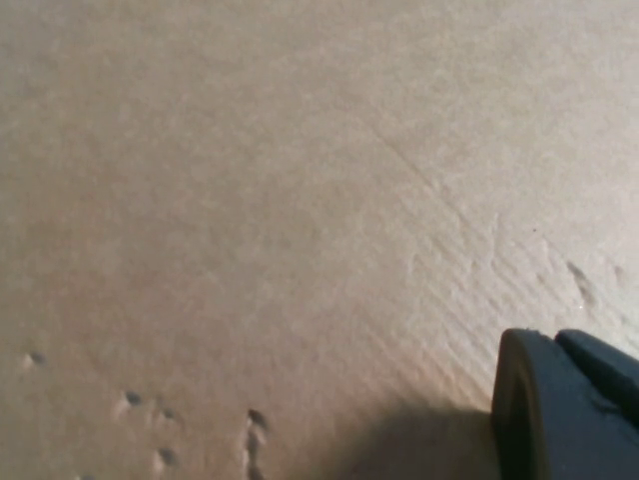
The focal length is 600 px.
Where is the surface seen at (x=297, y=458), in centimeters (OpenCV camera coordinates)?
(-0.3, 3.4, 9.9)

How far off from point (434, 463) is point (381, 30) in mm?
117

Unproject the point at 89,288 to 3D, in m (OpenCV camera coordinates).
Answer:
(-0.038, 0.007, 0.103)

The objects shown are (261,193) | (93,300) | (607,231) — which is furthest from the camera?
(607,231)

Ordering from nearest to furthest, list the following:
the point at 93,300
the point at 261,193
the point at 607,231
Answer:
the point at 93,300, the point at 261,193, the point at 607,231

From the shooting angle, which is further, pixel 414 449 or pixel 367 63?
pixel 367 63

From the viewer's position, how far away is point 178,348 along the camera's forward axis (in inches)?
4.02

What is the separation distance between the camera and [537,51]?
7.45 inches

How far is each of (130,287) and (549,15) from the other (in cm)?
17.0

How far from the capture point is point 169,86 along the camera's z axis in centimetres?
13.3

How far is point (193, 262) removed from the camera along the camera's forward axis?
11.2 centimetres

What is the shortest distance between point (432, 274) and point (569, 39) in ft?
0.386

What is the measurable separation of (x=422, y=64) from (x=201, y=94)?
66mm

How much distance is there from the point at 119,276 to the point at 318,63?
3.07 inches

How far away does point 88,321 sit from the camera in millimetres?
100

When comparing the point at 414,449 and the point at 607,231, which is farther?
the point at 607,231

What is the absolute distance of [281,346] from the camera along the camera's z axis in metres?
0.108

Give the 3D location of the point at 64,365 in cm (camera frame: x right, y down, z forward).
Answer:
(-3.9, 1.8, 9.5)

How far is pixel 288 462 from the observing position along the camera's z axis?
9.8 cm

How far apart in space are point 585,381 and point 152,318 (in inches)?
2.78

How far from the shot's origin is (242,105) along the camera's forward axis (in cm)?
13.7

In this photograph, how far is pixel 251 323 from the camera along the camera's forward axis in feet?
0.357

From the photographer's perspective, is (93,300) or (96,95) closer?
(93,300)
